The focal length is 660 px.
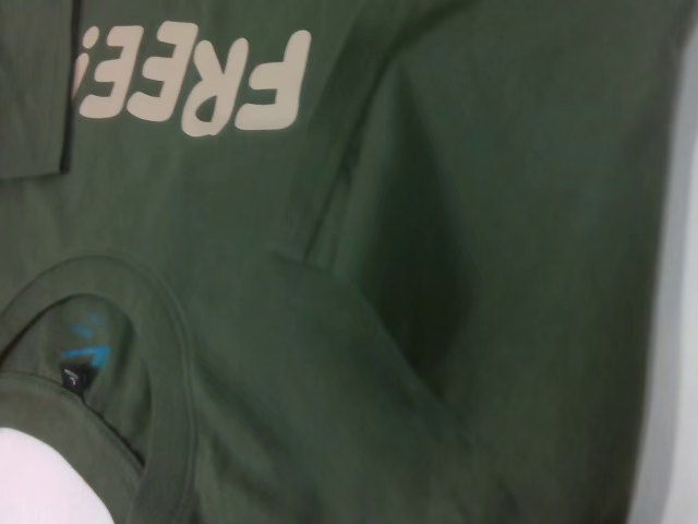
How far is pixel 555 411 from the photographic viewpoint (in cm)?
20.7

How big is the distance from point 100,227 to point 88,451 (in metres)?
0.109

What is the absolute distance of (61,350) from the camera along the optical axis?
1.088 feet

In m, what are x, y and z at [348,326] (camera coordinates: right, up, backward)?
(-0.003, -0.024, -0.250)

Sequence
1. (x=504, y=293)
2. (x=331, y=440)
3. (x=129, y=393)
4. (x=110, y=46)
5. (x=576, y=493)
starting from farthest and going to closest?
(x=110, y=46), (x=129, y=393), (x=331, y=440), (x=504, y=293), (x=576, y=493)

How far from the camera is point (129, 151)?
341 millimetres

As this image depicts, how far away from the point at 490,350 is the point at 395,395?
0.126 feet

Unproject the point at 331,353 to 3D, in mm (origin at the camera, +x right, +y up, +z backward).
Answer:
(-9, -34, -252)

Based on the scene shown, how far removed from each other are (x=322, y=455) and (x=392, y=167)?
0.367 feet

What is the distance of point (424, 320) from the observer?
0.771 feet

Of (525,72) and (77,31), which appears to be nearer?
(525,72)

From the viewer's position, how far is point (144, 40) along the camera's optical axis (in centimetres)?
35.5

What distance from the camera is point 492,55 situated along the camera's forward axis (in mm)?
244

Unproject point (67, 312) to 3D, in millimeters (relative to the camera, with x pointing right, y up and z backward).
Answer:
(-146, -24, -336)

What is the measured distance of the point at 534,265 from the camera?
219 mm

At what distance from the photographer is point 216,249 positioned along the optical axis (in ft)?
0.966

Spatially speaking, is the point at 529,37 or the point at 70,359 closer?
the point at 529,37

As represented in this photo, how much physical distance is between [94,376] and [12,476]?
7.1 centimetres

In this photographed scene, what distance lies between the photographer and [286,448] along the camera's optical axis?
253 mm

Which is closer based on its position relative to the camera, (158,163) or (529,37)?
(529,37)

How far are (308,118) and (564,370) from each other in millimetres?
150

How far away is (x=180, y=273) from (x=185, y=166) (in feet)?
0.174

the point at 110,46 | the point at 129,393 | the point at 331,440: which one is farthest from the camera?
the point at 110,46
